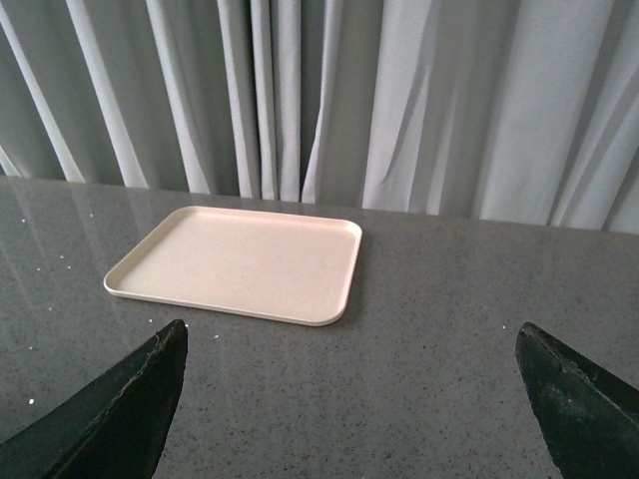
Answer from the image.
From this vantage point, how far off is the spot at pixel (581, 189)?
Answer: 56.7 centimeters
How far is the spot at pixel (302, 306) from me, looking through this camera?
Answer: 46.3 centimeters
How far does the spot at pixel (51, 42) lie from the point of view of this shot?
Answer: 65.2 centimeters
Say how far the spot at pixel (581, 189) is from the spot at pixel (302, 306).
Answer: 43.8 centimeters
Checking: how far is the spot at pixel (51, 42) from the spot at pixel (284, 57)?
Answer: 41.1 centimeters
